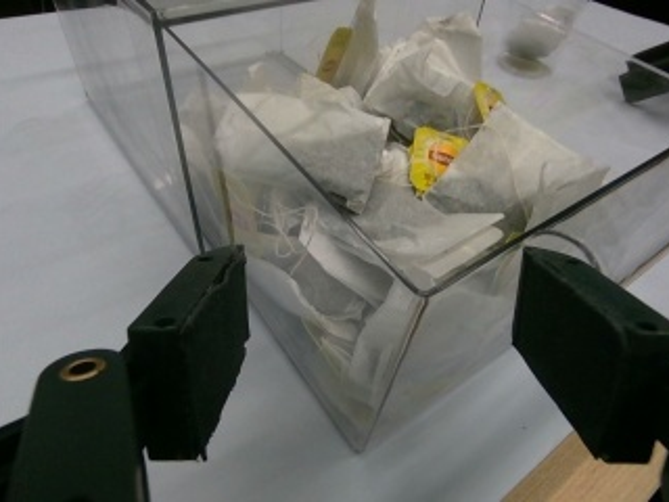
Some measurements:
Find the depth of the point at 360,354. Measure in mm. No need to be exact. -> 120 mm
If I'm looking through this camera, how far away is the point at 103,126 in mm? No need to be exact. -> 285 mm
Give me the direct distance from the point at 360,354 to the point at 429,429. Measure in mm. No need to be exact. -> 67 mm
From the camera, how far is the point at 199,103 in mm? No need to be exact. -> 149 mm
